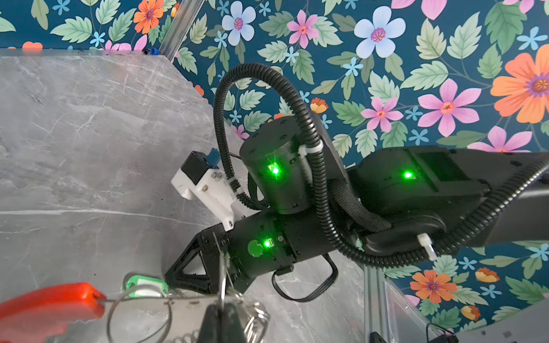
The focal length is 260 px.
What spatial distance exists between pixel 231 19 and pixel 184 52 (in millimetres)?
158

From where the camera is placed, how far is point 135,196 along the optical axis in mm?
335

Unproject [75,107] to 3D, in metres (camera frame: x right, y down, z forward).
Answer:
(-0.297, -0.090, 0.344)

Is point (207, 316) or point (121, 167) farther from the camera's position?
point (121, 167)

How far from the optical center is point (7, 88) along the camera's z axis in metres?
0.284

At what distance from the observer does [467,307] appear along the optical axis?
0.722 meters

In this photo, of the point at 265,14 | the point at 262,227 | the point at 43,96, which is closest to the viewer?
the point at 262,227

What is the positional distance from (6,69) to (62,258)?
0.889ft

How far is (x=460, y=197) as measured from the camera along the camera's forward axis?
202 mm

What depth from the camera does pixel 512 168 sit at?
0.225 m

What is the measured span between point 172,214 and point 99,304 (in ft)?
0.849

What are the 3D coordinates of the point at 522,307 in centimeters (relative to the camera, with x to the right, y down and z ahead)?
(52.5, 27.6, 68.6)

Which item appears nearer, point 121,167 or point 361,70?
point 121,167

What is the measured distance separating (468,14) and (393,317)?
57.8 centimetres

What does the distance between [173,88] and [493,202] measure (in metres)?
0.562

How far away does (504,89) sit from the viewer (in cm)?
56.9

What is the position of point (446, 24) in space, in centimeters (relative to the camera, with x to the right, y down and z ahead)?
(30.7, -25.4, 54.8)

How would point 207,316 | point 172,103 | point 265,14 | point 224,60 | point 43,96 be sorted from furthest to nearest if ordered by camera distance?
point 224,60
point 265,14
point 172,103
point 43,96
point 207,316

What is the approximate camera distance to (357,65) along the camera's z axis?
60.5cm

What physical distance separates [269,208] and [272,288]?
0.771ft

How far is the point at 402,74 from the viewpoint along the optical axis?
1.953ft

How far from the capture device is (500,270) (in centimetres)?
66.9

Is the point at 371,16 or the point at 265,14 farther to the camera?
the point at 265,14
